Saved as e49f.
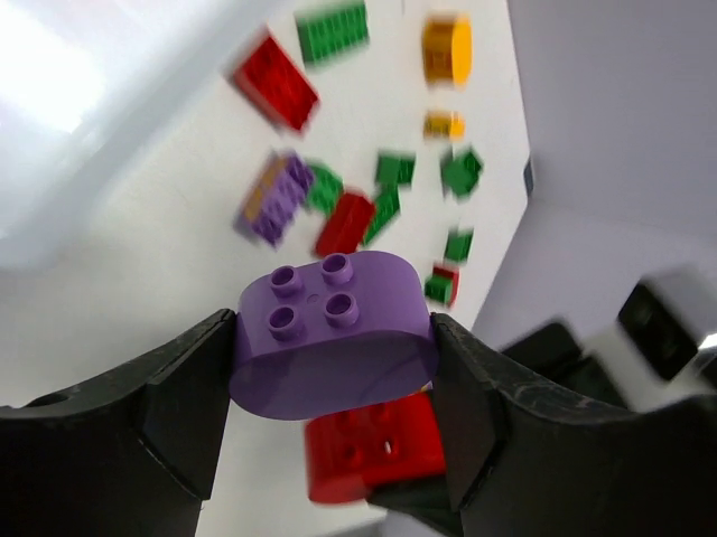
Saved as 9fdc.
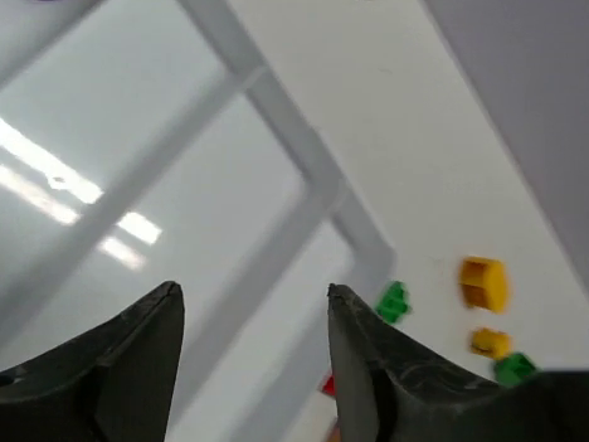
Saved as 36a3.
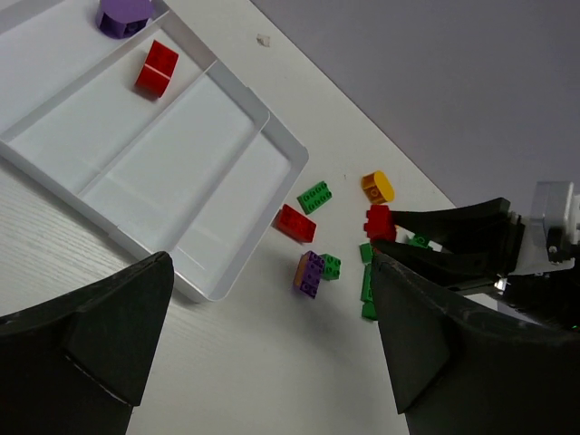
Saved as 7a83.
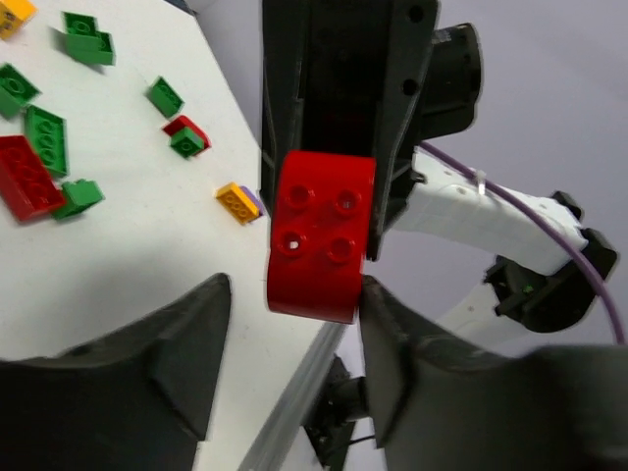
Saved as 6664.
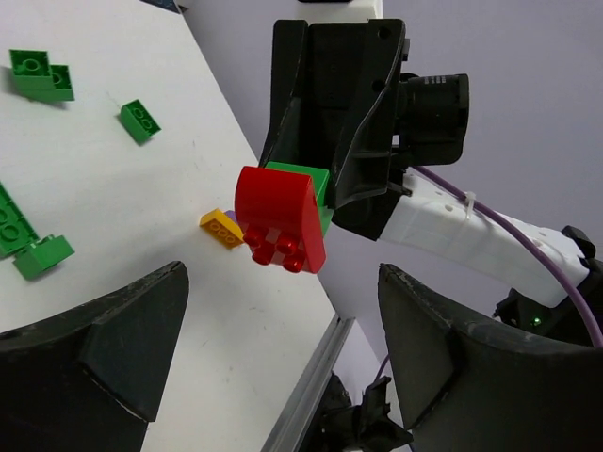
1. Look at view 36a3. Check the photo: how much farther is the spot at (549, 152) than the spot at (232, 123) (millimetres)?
163
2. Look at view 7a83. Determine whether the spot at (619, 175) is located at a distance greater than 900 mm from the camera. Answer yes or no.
no
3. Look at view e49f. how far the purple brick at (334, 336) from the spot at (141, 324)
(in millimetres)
203
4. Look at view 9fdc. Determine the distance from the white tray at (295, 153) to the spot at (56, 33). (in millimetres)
168
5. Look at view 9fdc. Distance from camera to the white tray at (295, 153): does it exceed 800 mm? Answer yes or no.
no
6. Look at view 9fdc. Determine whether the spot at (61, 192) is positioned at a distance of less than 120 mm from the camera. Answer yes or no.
no
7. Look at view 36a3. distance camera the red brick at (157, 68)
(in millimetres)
405
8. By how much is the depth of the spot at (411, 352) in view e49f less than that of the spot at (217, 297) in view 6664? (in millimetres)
377
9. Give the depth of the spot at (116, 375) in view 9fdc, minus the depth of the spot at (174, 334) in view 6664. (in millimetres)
-52
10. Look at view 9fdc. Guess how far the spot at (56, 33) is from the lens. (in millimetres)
247
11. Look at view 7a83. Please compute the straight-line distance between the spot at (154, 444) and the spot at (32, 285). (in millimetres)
284
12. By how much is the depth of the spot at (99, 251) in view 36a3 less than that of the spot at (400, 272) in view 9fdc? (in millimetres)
87
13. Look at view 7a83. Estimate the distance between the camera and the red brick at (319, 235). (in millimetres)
130
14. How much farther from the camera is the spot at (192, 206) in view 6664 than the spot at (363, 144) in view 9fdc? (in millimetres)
122
